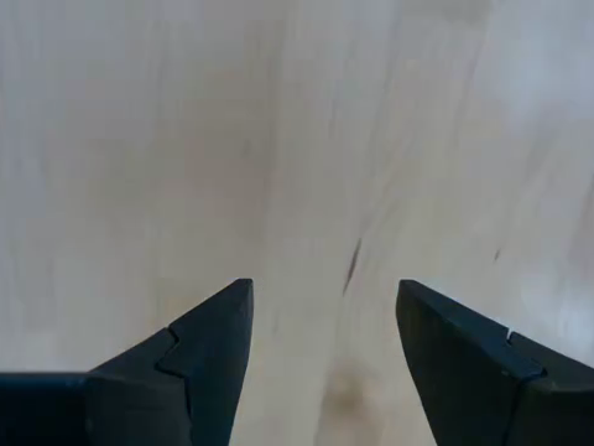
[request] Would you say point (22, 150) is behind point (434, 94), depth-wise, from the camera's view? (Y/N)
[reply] N
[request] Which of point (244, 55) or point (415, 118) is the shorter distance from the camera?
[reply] point (244, 55)
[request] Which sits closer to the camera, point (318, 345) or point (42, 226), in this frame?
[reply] point (42, 226)
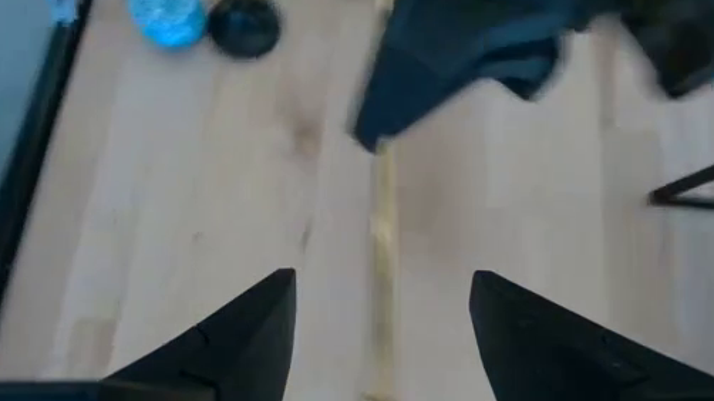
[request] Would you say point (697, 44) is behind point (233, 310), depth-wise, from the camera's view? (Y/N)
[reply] Y
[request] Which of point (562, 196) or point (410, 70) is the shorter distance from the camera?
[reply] point (410, 70)
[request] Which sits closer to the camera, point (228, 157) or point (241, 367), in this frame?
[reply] point (241, 367)
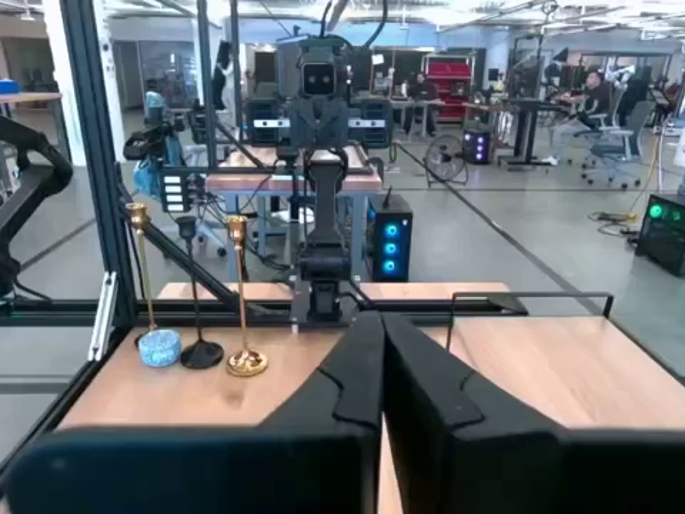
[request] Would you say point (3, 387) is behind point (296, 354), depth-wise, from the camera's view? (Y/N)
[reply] Y
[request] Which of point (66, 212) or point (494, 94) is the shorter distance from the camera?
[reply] point (66, 212)
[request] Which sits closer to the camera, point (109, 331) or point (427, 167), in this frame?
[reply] point (109, 331)
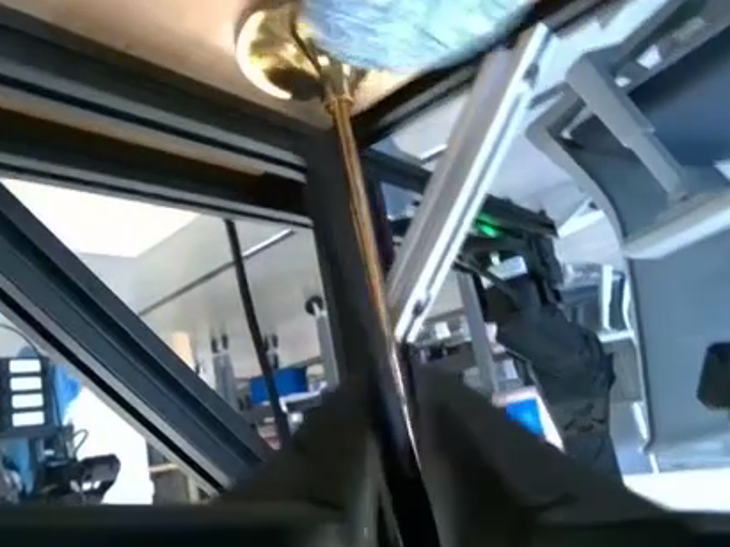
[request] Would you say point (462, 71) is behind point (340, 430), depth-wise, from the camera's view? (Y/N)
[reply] Y
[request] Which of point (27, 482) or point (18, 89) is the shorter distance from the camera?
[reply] point (18, 89)
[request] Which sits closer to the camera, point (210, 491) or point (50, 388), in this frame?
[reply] point (210, 491)
